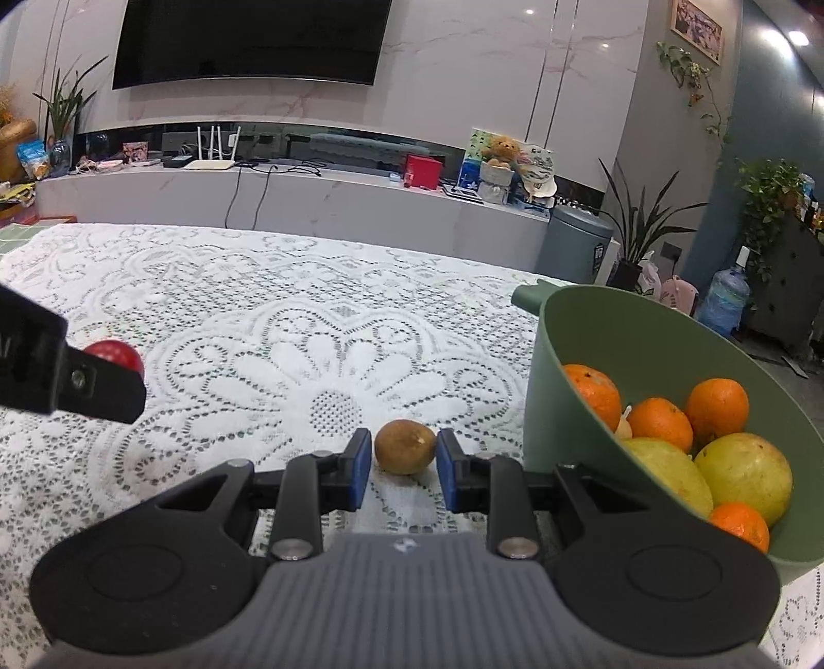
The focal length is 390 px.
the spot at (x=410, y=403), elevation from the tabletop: 0.0 centimetres
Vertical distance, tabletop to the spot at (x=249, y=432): 0.0 centimetres
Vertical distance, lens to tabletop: 14.3 centimetres
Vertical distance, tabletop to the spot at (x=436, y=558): 8.8 centimetres
